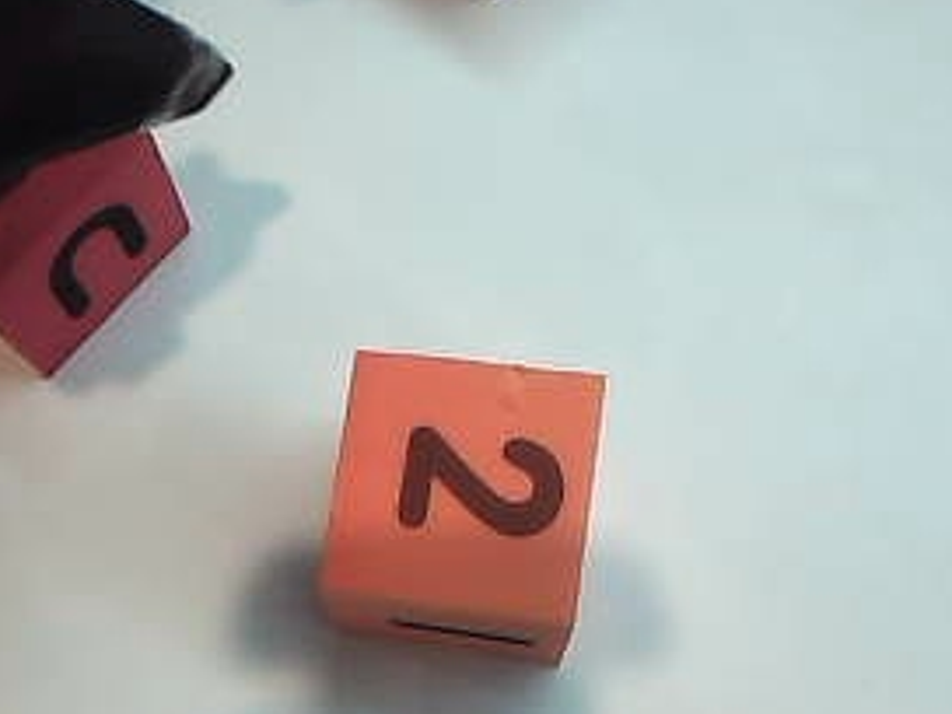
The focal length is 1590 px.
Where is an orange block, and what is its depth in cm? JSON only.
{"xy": [467, 460], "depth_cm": 31.1}
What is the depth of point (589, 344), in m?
0.36
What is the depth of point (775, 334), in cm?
36.1
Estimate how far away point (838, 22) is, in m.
0.38
